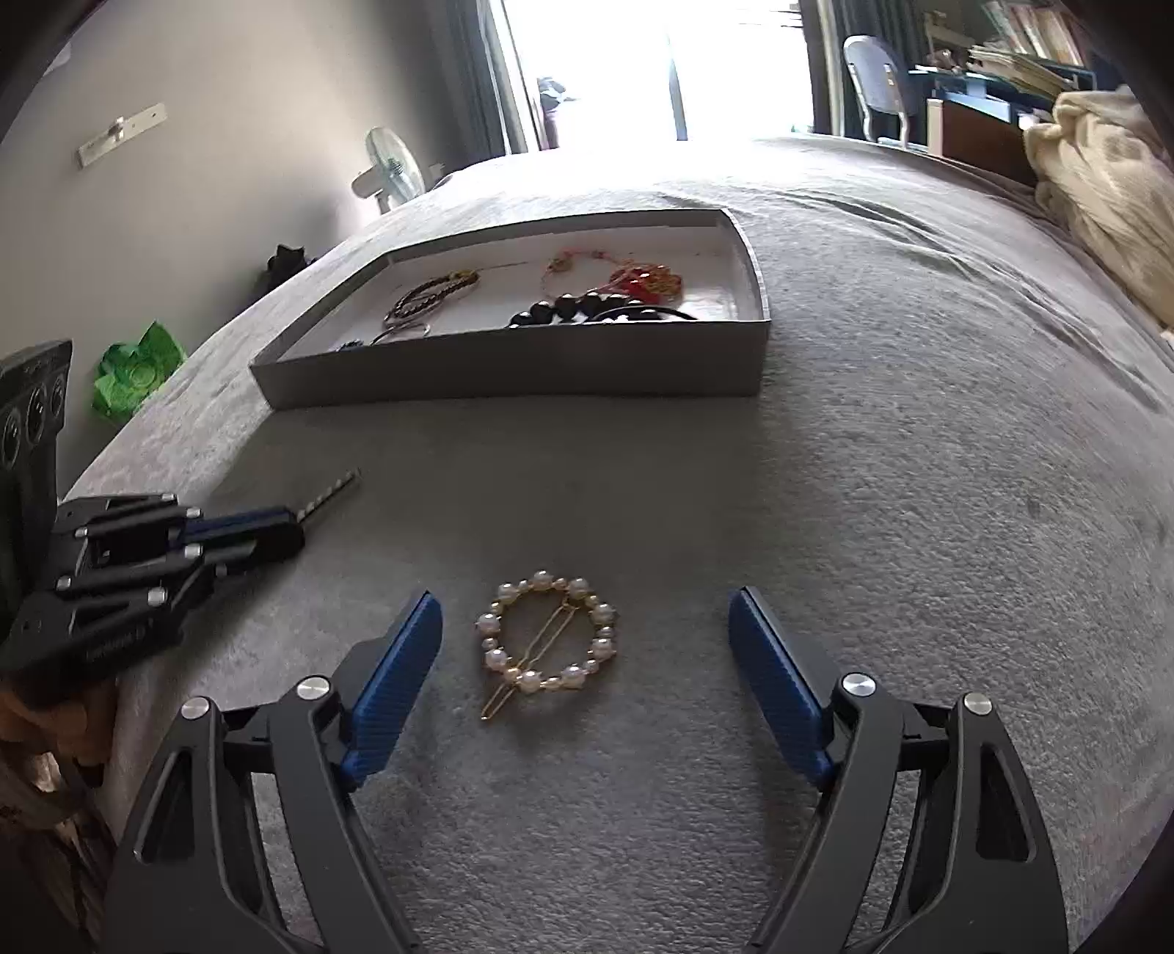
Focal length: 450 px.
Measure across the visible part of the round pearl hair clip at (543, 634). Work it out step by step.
Actual span: about 3.9 cm
Opposite edges: (483, 655), (615, 610)
Apparent span = sqrt((615 - 483)^2 + (655 - 610)^2) = 139 px
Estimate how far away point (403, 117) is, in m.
1.588
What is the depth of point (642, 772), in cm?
9.2
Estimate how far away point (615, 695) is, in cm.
10.8
